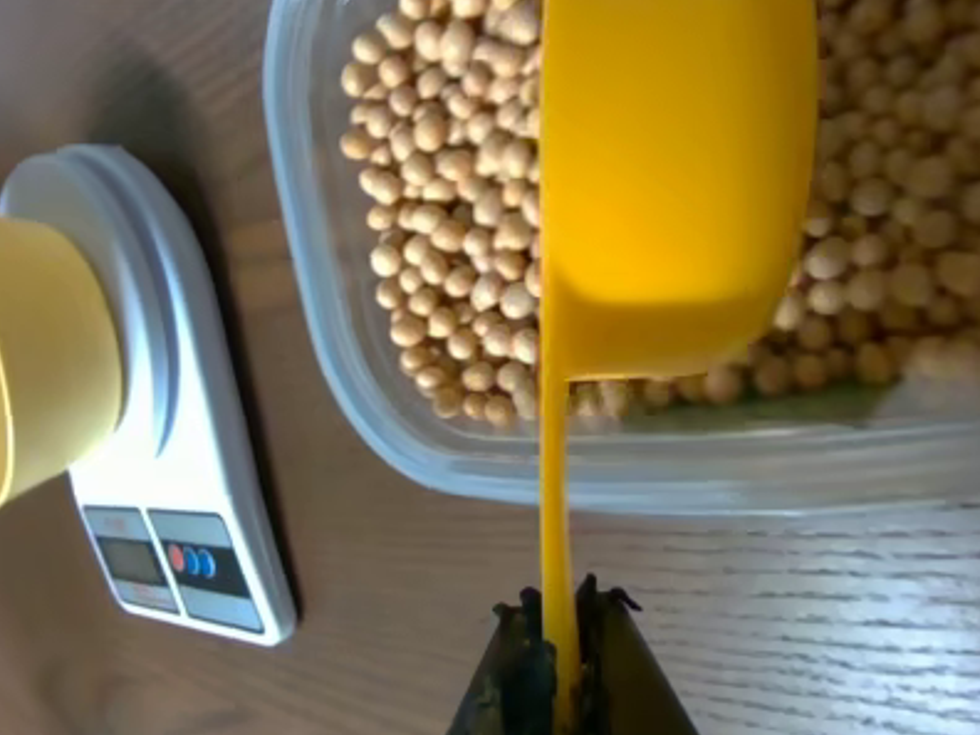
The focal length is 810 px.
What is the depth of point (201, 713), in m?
0.420
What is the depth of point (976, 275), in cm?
11.7
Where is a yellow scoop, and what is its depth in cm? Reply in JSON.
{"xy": [679, 16], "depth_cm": 9.3}
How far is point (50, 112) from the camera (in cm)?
40.1
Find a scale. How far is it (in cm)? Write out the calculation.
Position in the image: (167, 493)
Edges: (78, 146), (207, 632)
Apparent size = √((207 - 78)² + (632 - 146)²) = 503 px
Actual size ≈ 21.7 cm
Depth = focal length × actual size / apparent size = 810 × 21.7 / 503 = 34.9 cm
